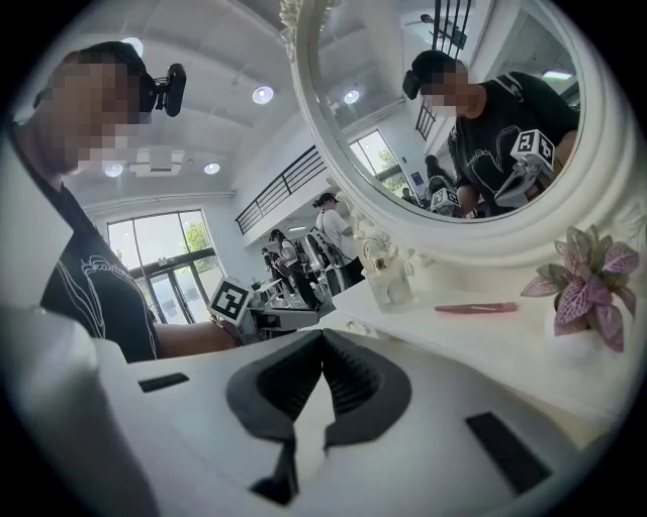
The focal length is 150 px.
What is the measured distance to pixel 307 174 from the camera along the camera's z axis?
3.90 meters

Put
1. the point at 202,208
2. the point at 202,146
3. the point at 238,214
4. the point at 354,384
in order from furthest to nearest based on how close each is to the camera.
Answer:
the point at 238,214 → the point at 202,208 → the point at 202,146 → the point at 354,384

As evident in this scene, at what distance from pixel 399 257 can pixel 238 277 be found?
5747mm

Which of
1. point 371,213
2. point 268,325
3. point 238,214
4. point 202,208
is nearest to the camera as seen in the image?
point 268,325

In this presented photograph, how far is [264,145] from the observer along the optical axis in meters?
4.18

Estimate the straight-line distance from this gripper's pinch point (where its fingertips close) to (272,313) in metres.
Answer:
0.17

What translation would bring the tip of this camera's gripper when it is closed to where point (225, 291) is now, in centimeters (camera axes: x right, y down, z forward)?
(-15.5, 0.8, 11.8)

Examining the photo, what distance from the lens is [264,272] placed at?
5757 mm

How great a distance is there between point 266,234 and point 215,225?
6.491ft

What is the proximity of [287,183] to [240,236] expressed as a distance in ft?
9.61

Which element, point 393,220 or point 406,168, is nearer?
point 393,220

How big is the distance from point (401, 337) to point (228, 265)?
19.191 ft

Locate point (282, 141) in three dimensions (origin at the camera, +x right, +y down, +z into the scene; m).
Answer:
(-1.228, -3.390, 3.888)

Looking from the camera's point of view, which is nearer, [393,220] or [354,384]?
[354,384]

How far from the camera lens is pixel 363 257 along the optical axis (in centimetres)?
41.7

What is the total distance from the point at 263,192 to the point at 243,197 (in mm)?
1147

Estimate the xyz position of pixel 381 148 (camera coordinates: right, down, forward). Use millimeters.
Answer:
(1759, -3221, 3933)

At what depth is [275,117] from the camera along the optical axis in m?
3.49

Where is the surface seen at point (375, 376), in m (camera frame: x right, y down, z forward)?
(0.024, 0.057, 0.059)

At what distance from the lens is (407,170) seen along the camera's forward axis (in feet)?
12.74

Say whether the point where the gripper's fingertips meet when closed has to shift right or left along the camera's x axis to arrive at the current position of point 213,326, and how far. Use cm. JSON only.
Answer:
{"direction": "left", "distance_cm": 19.1}

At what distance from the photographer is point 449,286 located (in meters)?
0.20

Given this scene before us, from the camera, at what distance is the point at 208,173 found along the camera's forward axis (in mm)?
4062

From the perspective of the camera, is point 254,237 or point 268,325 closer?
point 268,325

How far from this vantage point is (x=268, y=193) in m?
4.62

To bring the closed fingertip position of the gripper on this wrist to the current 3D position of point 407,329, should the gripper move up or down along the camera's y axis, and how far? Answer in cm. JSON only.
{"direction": "down", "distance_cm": 5.2}

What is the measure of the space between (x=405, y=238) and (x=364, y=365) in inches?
9.32
